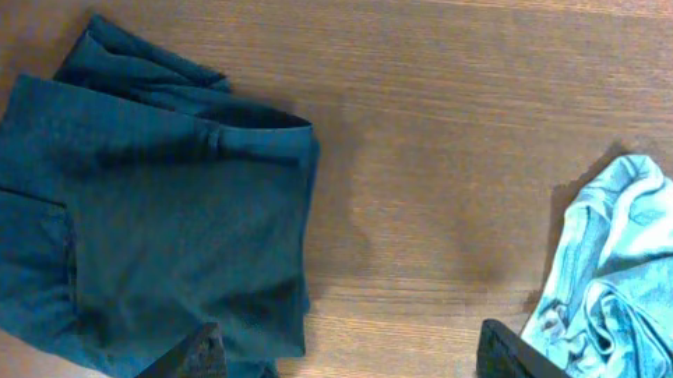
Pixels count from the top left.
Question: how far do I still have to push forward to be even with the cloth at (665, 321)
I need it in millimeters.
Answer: 212 millimeters

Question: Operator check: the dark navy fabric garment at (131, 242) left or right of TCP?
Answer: left

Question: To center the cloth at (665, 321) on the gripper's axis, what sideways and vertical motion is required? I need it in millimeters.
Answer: right: 256 millimeters; down: 191 millimeters

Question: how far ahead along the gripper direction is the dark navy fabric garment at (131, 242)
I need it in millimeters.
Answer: 197 millimeters

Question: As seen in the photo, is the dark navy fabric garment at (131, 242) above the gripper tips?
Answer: yes

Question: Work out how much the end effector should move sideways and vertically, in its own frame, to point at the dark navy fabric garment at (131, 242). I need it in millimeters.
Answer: left: 157 millimeters; down: 104 millimeters

